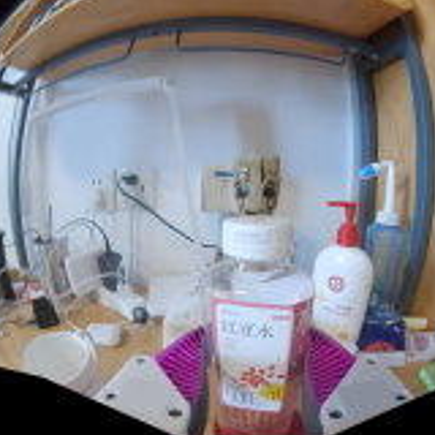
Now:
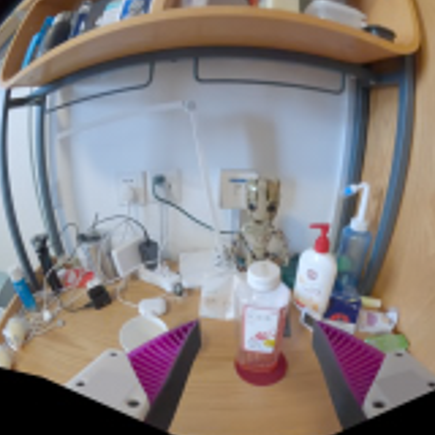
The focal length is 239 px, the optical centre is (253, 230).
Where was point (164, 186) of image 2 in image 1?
[136, 186]
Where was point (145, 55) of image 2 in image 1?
[127, 31]
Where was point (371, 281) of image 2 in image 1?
[409, 297]
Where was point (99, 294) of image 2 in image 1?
[43, 309]
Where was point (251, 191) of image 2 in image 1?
[240, 173]
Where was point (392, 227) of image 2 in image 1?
[430, 214]
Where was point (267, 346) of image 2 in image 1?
[269, 399]
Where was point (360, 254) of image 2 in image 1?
[394, 257]
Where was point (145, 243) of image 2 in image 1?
[106, 254]
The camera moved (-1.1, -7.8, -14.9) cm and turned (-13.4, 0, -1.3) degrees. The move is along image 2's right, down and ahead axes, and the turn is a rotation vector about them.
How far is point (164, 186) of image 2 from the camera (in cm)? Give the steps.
In image 1: (136, 186)
Lens distortion: too large to triangulate
Estimated depth ≈ 53.5 cm
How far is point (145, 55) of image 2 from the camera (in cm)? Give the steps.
In image 1: (127, 31)
Lens distortion: too large to triangulate
Estimated depth ≈ 30.5 cm
